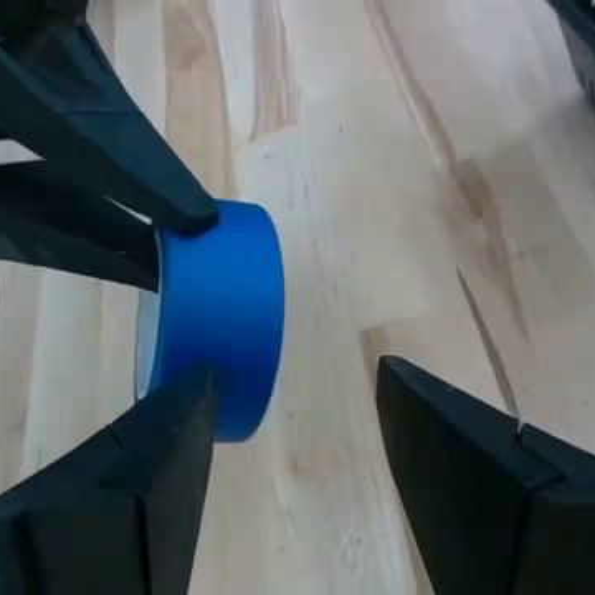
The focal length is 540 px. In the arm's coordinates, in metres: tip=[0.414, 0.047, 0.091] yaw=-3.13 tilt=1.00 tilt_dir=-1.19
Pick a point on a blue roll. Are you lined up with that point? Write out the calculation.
Blue roll: at (212, 316)
Going straight down, the gripper lands at: (424, 479)
Gap right in the image ~ -0.014 m
Gap up in the image ~ 0.012 m
Image right, in the arm's axes = (cos(yaw), sin(yaw)) = (cos(-3.13), sin(-3.13)) = (-1.000, -0.012)
Image up, in the arm's axes = (-sin(yaw), cos(yaw)) = (0.012, -1.000)
Move = gap right * image right + gap up * image up = -0.014 * (-1.000, -0.012) + 0.012 * (0.012, -1.000) = (0.014, -0.012) m
Goal = tip + move = (0.414, 0.047) + (0.014, -0.012) = (0.428, 0.035) m
Length of the move = sqrt(0.014**2 + (-0.012)**2) = 0.018 m
Lined up (within 0.02 m)? 0.018 < 0.02, so yes
